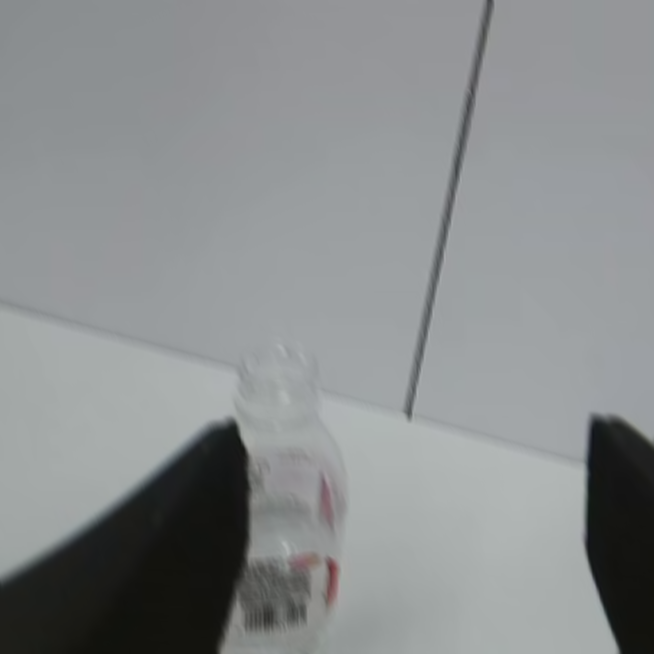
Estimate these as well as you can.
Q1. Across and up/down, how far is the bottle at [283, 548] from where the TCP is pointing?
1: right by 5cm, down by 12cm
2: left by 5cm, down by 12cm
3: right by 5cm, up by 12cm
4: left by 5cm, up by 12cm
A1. 2: left by 5cm, down by 12cm

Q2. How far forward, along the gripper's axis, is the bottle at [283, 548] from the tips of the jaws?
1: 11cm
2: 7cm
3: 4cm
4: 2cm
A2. 1: 11cm

